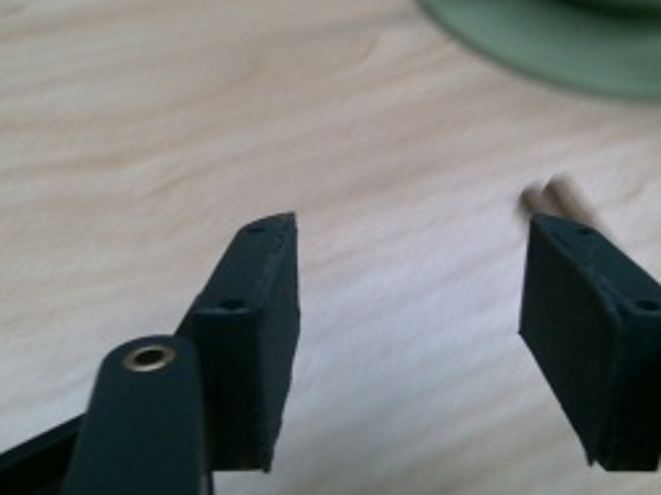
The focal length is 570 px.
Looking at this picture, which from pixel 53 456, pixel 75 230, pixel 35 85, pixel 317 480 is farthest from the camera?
pixel 35 85

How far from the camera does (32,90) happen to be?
7.44 inches

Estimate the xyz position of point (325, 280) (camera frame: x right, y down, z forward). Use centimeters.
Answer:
(-0.1, 0.8, 15.1)

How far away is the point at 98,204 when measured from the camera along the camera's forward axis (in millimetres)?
164

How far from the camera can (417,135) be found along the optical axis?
0.180 meters

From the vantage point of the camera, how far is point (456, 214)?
0.536 feet

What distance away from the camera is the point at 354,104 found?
188 millimetres

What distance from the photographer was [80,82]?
0.192 meters

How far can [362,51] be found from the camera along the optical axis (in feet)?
0.668

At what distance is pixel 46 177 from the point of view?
0.169 meters

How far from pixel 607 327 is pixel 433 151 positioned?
0.113 m

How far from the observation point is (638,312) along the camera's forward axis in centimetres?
6.8

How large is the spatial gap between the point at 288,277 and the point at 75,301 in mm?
80

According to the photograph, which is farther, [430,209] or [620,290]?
[430,209]

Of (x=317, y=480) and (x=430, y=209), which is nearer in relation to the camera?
(x=317, y=480)

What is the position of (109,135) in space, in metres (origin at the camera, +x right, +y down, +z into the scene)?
(-0.068, -0.035, 0.179)

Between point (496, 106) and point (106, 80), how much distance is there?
131mm

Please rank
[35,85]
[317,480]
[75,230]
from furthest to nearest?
1. [35,85]
2. [75,230]
3. [317,480]

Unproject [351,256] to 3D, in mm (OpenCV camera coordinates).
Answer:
(6, 2, 155)

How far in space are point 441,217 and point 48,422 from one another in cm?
11.0

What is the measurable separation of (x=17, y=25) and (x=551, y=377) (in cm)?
21.6

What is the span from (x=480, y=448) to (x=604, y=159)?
0.336 feet
